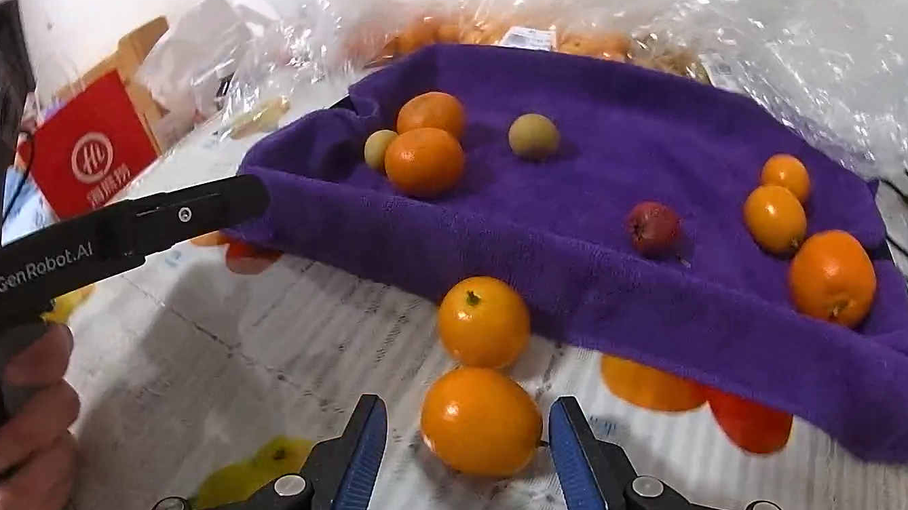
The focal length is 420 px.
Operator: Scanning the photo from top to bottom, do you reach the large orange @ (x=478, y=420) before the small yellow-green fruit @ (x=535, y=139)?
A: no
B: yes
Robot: A: no
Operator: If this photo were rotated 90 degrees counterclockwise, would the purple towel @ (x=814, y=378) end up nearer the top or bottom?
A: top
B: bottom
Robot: A: top
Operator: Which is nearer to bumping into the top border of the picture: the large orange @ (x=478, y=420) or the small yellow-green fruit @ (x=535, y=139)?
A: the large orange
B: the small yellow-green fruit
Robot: B: the small yellow-green fruit
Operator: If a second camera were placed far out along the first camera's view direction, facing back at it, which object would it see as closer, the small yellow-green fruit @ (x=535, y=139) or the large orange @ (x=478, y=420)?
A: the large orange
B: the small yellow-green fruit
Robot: B: the small yellow-green fruit
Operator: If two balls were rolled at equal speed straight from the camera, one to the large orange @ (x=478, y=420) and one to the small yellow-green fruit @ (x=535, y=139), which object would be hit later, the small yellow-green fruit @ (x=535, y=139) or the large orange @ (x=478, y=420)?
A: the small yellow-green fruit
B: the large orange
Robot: A: the small yellow-green fruit
